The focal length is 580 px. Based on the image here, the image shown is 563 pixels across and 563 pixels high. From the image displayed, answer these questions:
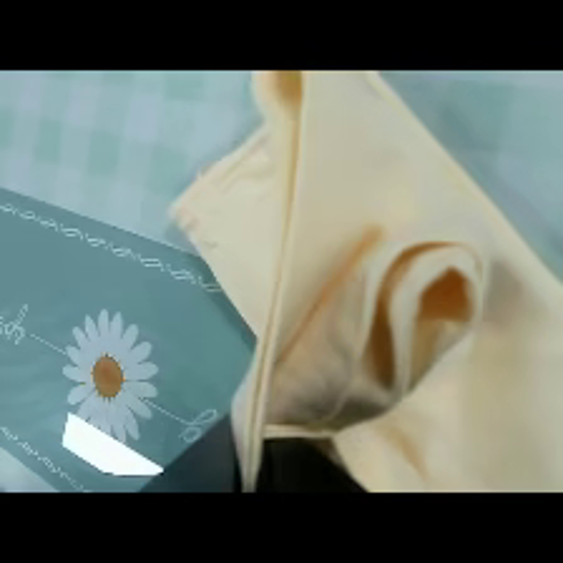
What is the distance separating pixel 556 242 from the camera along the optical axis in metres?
0.326

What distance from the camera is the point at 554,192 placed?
326mm

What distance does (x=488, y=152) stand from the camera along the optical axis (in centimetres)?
34.2

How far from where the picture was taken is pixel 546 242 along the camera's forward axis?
1.076ft

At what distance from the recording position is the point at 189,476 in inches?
5.48

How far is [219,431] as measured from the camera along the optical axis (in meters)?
0.172
